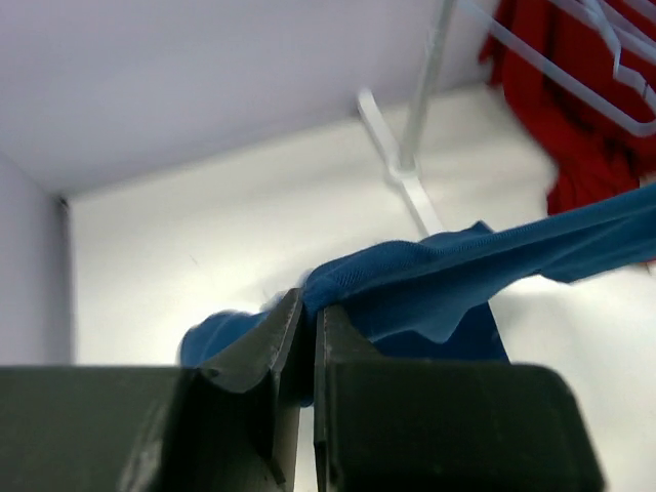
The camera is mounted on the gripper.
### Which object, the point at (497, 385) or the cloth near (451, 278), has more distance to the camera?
My answer is the cloth near (451, 278).

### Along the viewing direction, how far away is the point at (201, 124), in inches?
Roughly 27.7 inches from the viewpoint.

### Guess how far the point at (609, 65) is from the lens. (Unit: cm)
Estimated at 60.1 centimeters.

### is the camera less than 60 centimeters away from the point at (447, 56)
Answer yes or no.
no

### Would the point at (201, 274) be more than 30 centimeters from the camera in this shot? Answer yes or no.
yes

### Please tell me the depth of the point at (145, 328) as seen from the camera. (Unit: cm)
About 58.0 centimeters from the camera.

